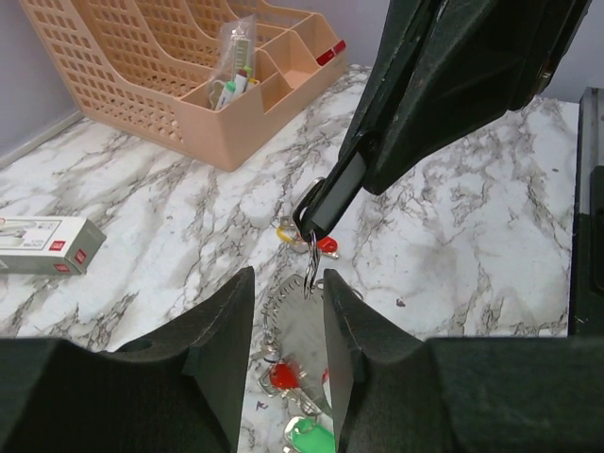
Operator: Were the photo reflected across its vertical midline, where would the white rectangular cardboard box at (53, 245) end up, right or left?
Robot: right
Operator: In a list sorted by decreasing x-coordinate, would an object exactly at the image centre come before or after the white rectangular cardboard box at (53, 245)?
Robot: before
